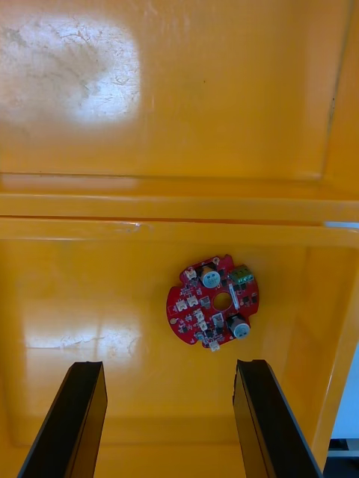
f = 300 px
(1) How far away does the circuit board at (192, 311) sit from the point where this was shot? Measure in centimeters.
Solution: Depth: 27.2 centimeters.
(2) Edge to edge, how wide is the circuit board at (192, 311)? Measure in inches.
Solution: I'd say 3.6 inches.
